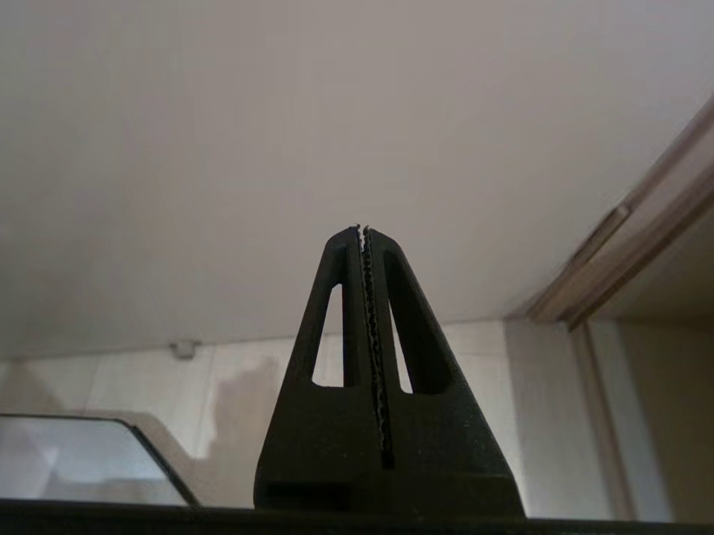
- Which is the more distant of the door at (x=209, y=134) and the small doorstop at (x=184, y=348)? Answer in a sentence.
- It's the small doorstop.
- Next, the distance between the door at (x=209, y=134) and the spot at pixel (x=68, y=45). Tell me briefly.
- Around 10.3 cm.
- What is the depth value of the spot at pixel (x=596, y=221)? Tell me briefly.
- About 55.7 cm from the camera.
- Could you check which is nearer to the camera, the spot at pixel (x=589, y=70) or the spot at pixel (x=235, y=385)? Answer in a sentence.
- The nearer one is the spot at pixel (x=589, y=70).
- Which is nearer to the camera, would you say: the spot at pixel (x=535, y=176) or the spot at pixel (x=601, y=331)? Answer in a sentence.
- The nearer one is the spot at pixel (x=535, y=176).
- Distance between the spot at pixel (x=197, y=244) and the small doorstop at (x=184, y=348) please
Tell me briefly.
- Approximately 28.6 cm.
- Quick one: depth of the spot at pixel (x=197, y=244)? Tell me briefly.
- Approximately 46.0 cm.
